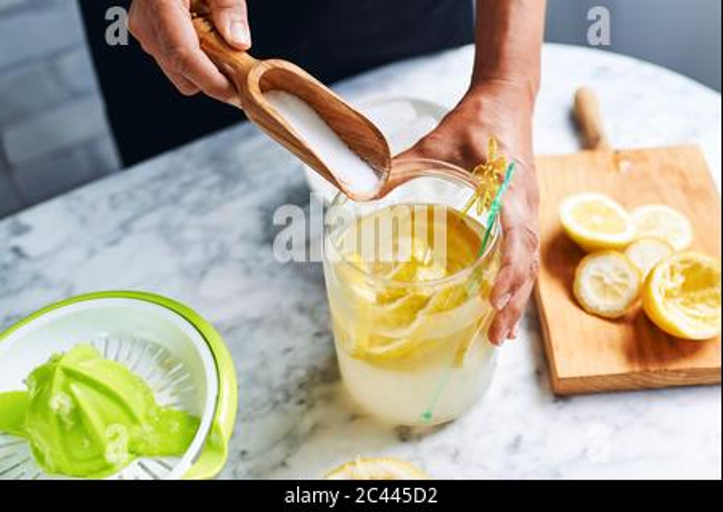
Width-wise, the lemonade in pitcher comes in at 9.8 centimetres.
